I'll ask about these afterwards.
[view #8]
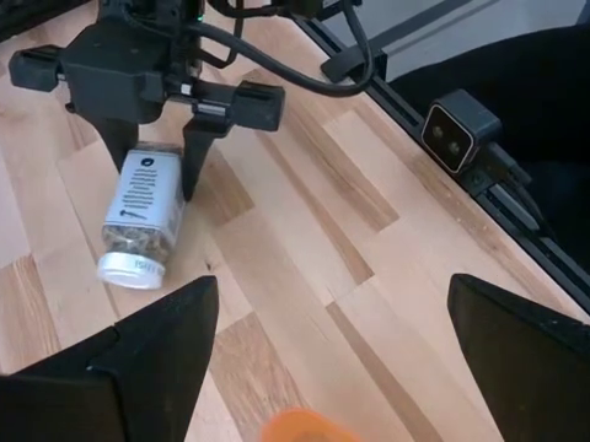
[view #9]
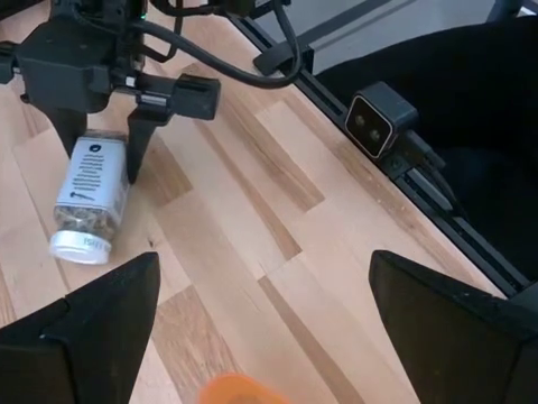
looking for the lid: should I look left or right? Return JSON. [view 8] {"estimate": "left"}
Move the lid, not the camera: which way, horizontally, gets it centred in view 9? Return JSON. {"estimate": "right"}
